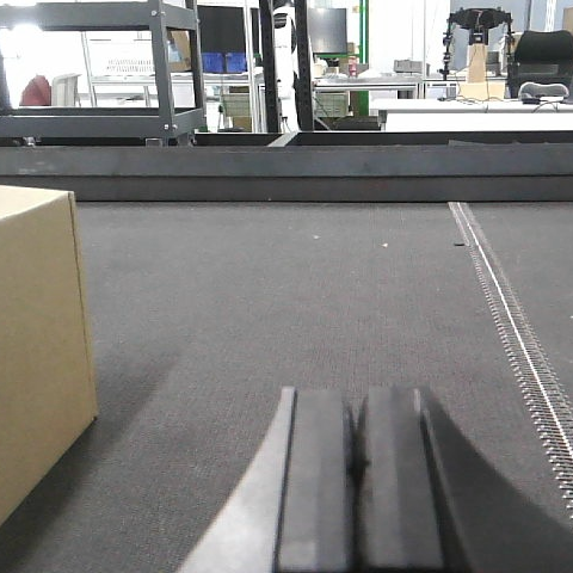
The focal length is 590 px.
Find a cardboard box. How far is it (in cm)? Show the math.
Position in the image: (22, 359)
Endpoints: (32, 189), (32, 488)
Apparent size = 488 - 189 = 299 px
Physical size ≈ 16.7 cm
Distance from the camera = focal length · physical size / apparent size = 590 · 16.7 / 299 = 33.0 cm
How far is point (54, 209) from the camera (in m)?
0.331
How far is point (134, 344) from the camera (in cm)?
49.7
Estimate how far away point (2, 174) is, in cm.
94.2
